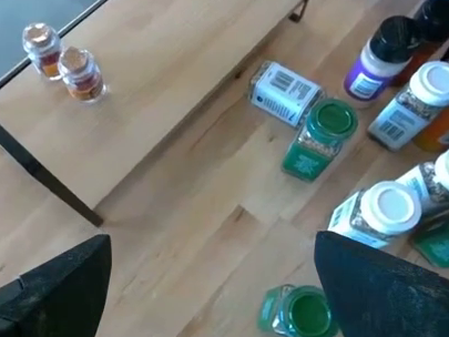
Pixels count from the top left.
Question: Could you tell me the width of the green-lidded jar located at (327, 129)? I need it in mm. No need to be exact.
Answer: Close to 42 mm.

Question: Checking: how far is the green-lidded jar located at (327, 129) from the white-capped spice jar located at (446, 181)? I need it in mm. No need to be exact.
Answer: The distance is about 110 mm.

